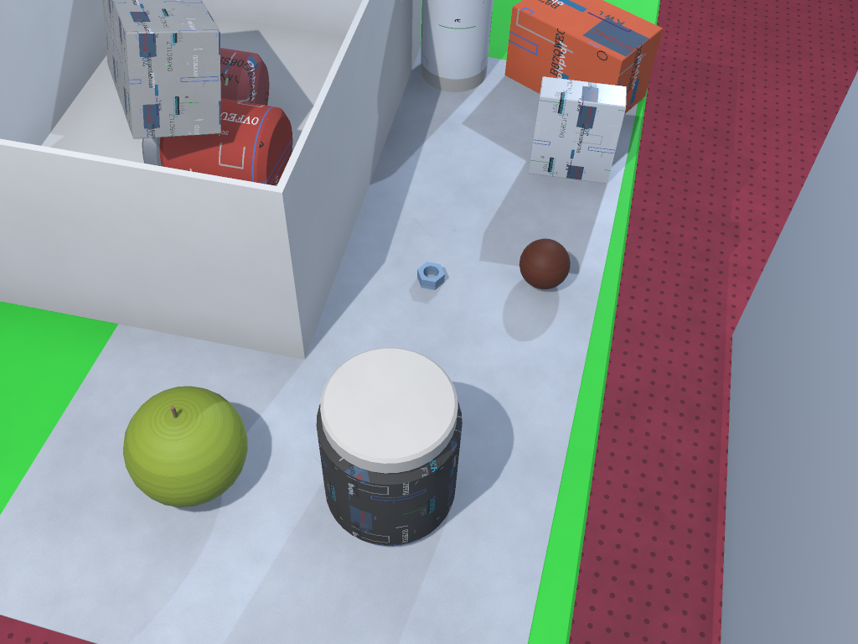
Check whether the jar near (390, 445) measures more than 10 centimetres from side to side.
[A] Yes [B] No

[B] No

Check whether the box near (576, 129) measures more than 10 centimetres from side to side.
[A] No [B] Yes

[A] No

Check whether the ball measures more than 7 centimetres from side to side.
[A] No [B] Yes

[A] No

